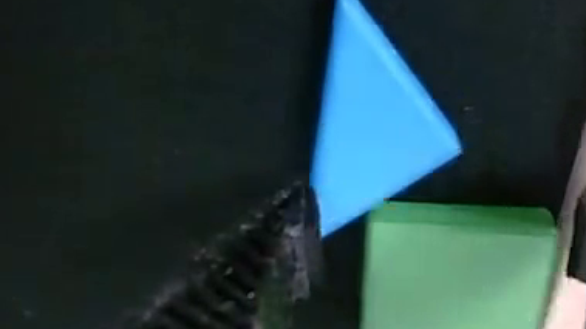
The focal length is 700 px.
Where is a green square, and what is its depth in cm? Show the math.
Location: (456, 278)
Opposite edges: (364, 282), (549, 289)
Apparent size = √((549 - 364)² + (289 - 282)²) = 185 px
Physical size ≈ 3.6 cm
Distance = focal length × physical size / apparent size = 700 × 3.6 / 185 = 13.6 cm
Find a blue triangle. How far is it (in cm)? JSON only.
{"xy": [385, 135], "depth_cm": 12.5}
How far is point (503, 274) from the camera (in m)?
0.135
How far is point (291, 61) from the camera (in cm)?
12.5
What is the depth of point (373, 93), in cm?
12.1
